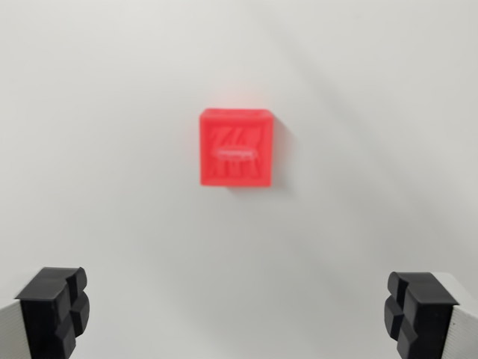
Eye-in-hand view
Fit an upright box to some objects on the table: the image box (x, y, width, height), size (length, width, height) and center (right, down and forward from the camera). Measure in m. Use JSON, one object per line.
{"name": "red cube", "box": [200, 108, 74, 78], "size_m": [0.054, 0.052, 0.049], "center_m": [-0.002, -0.028, 0.300]}

